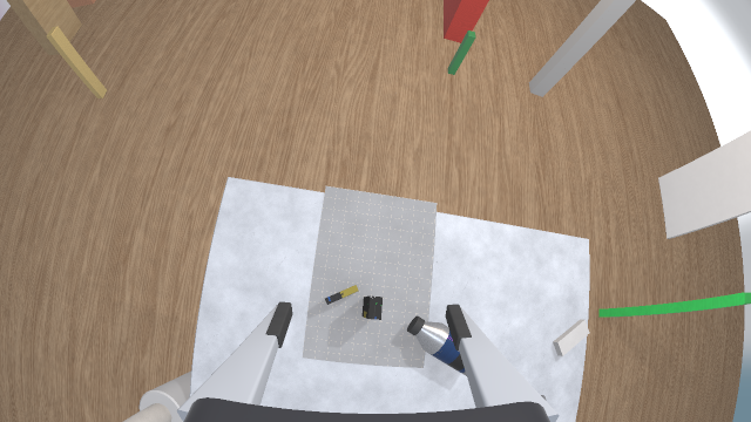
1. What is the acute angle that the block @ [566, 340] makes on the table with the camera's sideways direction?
24°
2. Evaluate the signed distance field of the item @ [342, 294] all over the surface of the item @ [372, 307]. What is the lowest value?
14 mm
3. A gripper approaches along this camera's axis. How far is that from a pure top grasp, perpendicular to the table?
18°
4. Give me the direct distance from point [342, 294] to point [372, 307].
57 mm
